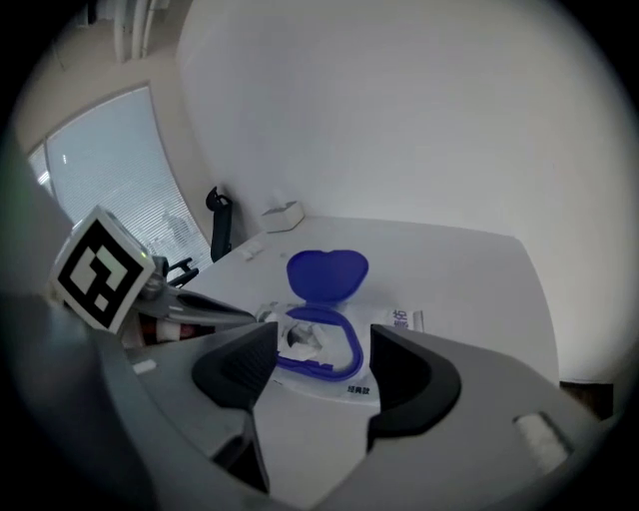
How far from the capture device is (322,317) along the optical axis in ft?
0.51

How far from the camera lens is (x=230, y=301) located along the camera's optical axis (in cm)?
27.0

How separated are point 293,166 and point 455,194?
0.48 meters

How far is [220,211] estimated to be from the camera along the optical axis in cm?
96.0

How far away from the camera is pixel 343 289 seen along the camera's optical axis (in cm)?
17.3

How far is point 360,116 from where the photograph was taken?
0.878 feet

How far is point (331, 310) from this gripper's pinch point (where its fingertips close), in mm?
55

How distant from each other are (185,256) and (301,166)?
4.339ft

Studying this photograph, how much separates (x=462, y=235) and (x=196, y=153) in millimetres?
1717

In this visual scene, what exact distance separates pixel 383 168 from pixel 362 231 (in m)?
0.16

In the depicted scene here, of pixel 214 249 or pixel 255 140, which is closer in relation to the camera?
pixel 255 140

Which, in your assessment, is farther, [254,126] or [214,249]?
[214,249]

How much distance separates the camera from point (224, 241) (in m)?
0.90

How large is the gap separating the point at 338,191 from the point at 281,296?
1.118 feet

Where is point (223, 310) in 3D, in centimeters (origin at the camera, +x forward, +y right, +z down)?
(15.6, -12.2, 7.3)

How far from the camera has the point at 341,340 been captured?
5.24 inches

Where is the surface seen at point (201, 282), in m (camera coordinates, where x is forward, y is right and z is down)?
(0.359, -0.352, 0.093)

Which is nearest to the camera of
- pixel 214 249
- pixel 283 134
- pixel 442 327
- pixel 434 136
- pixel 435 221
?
pixel 442 327

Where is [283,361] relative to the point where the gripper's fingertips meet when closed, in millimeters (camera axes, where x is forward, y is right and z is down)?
(14, -31, 52)

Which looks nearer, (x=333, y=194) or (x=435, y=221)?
(x=435, y=221)

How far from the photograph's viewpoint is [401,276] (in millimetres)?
215

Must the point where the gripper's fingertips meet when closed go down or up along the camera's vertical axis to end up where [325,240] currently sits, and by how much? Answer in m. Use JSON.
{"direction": "up", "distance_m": 0.081}

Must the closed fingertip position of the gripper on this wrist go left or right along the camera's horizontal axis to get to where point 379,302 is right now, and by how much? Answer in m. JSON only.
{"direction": "right", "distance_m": 0.084}

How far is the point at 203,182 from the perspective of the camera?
1021 mm

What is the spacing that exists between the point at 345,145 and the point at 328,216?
0.24 meters

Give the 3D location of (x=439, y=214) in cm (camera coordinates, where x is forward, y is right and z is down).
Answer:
(29.2, 27.1, -8.6)

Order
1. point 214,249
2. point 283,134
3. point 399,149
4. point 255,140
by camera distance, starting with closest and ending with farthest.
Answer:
point 399,149
point 283,134
point 255,140
point 214,249
